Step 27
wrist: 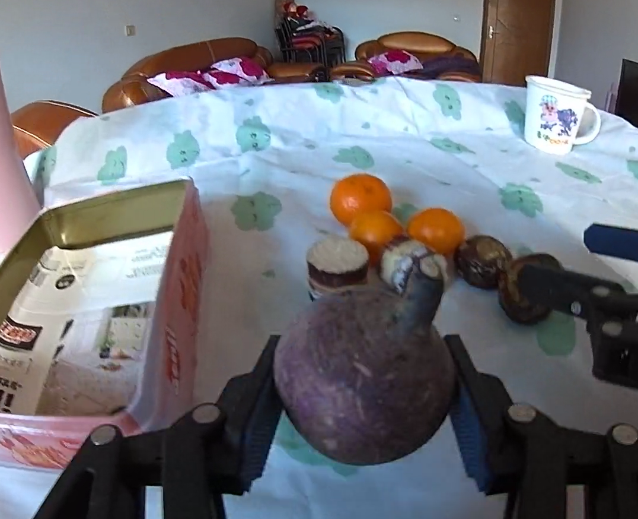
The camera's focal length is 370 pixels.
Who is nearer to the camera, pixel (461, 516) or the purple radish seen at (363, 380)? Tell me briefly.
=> It's the purple radish seen at (363, 380).
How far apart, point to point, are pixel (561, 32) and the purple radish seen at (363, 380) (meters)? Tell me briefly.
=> I'd say 4.76 m.
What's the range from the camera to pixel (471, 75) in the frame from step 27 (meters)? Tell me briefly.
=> Depth: 3.06 m.
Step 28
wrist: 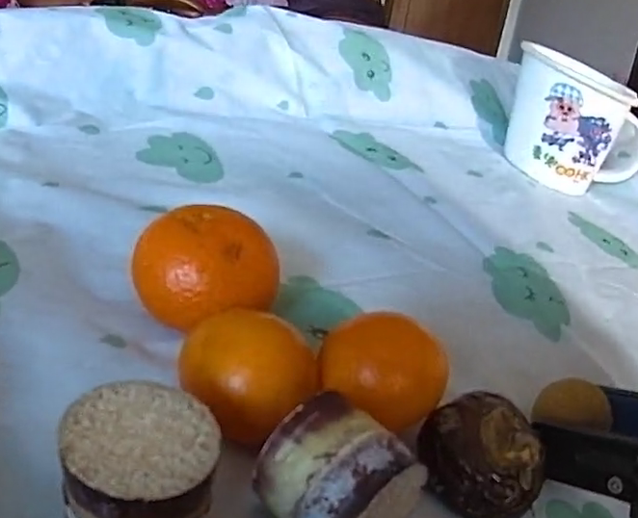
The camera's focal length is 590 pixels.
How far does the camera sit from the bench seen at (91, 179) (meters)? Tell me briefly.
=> I'd say 0.27 m.
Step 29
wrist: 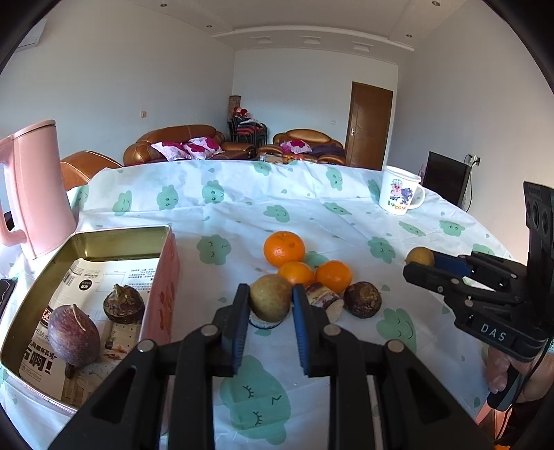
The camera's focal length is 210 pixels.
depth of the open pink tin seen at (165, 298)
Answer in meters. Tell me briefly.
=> Roughly 0.15 m from the viewpoint.
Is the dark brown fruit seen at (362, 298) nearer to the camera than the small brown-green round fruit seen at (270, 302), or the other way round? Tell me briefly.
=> That's the small brown-green round fruit.
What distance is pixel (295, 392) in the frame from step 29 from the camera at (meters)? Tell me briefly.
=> Roughly 0.12 m from the viewpoint.
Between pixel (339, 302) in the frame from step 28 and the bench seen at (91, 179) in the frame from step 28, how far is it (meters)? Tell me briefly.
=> approx 0.13 m
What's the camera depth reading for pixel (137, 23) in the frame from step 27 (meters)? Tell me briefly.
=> Estimated at 2.22 m.
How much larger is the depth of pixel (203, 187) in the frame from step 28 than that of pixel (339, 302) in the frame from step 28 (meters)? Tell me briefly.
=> It's 0.06 m farther away.
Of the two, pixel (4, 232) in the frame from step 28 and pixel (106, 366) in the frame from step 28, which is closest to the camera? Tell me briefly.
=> I'd say pixel (106, 366) in the frame from step 28.
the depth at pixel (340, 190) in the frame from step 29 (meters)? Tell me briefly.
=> Looks like 0.48 m.
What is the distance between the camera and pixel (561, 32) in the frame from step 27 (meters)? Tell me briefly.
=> The depth is 2.90 m.
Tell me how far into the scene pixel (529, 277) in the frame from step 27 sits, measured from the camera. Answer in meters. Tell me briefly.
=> 0.15 m or so.
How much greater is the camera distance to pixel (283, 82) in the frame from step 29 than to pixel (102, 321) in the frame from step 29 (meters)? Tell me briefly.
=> by 3.43 m
